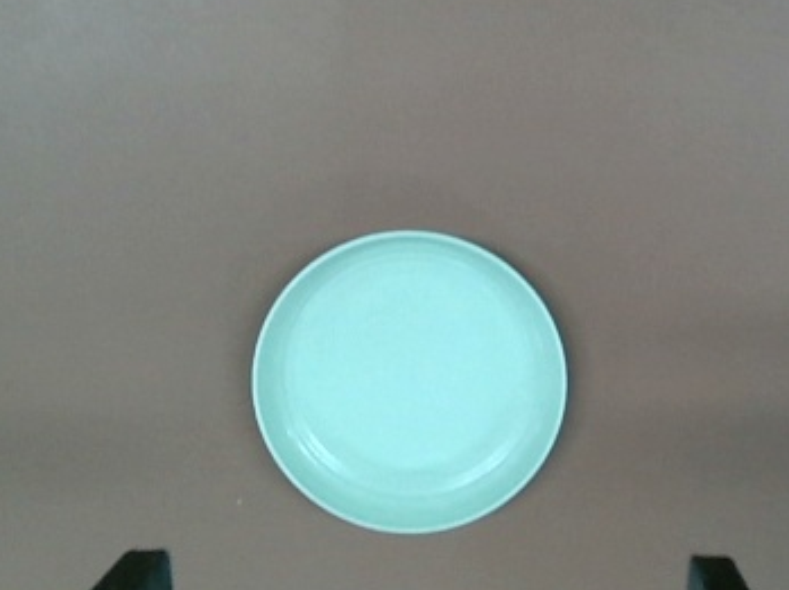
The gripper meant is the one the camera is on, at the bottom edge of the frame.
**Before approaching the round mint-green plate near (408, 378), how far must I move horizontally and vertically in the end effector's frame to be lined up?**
1.7in to the left; 2.7in down

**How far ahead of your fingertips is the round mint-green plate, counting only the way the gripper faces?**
around 16.0in

